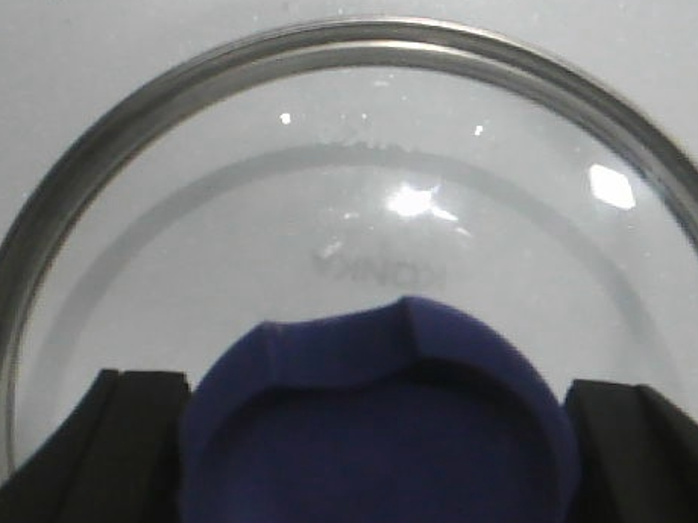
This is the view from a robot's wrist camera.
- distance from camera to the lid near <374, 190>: 18.9 centimetres.
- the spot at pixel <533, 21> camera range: 18.8 centimetres.
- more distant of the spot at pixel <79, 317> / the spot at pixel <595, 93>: The spot at pixel <79, 317>.
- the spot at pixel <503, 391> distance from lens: 9.3 centimetres.
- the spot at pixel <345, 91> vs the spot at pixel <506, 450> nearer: The spot at pixel <506, 450>.
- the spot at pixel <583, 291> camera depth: 18.8 centimetres.
